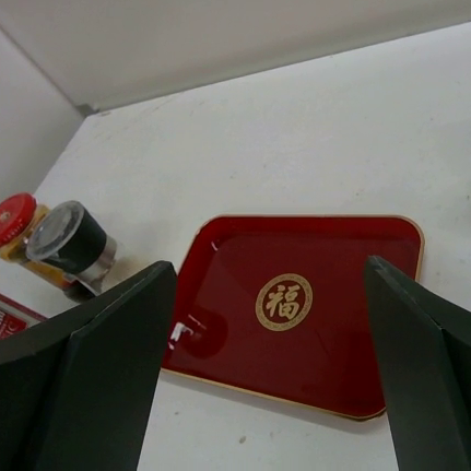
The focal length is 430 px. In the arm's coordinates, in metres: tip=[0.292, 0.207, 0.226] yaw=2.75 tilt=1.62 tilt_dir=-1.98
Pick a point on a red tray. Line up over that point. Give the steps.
Red tray: pixel (270, 320)
Spot straight below the gripper: (406, 429)
Offset right in the image ≈ -0.099 m
Offset up in the image ≈ 0.100 m
Image right, in the arm's axes = (cos(yaw), sin(yaw)) = (cos(2.75), sin(2.75)) = (-0.924, 0.382)
Image up, in the arm's axes = (-sin(yaw), cos(yaw)) = (-0.382, -0.924)
Move = offset right × image right + offset up × image up = -0.099 × (-0.924, 0.382) + 0.100 × (-0.382, -0.924) = (0.053, -0.130) m
New position = tip + move = (0.292, 0.207) + (0.053, -0.130) = (0.345, 0.077) m
Length of the move = √(0.053² + (-0.130)²) = 0.140 m
Lined up already (within 0.02 m)? 0.140 ≥ 0.02, so no
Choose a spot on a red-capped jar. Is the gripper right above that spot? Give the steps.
Red-capped jar: pixel (8, 227)
Spot straight below the gripper: (406, 429)
Offset right in the image ≈ -0.311 m
Offset up in the image ≈ 0.179 m
Image right, in the arm's axes = (cos(yaw), sin(yaw)) = (cos(2.75), sin(2.75)) = (-0.924, 0.382)
Image up, in the arm's axes = (-sin(yaw), cos(yaw)) = (-0.382, -0.924)
Move = offset right × image right + offset up × image up = -0.311 × (-0.924, 0.382) + 0.179 × (-0.382, -0.924) = (0.219, -0.284) m
New position = tip + move = (0.292, 0.207) + (0.219, -0.284) = (0.511, -0.077) m
Length of the move = √(0.219² + (-0.284)²) = 0.359 m
Lined up (within 0.02 m)? 0.359 ≥ 0.02, so no
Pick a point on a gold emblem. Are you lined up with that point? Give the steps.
Gold emblem: pixel (284, 301)
Spot straight below the gripper: (406, 429)
Offset right in the image ≈ -0.085 m
Offset up in the image ≈ 0.116 m
Image right, in the arm's axes = (cos(yaw), sin(yaw)) = (cos(2.75), sin(2.75)) = (-0.924, 0.382)
Image up, in the arm's axes = (-sin(yaw), cos(yaw)) = (-0.382, -0.924)
Move = offset right × image right + offset up × image up = -0.085 × (-0.924, 0.382) + 0.116 × (-0.382, -0.924) = (0.034, -0.140) m
New position = tip + move = (0.292, 0.207) + (0.034, -0.140) = (0.326, 0.067) m
Length of the move = √(0.034² + (-0.140)²) = 0.144 m
Lined up (within 0.02 m)? 0.144 ≥ 0.02, so no
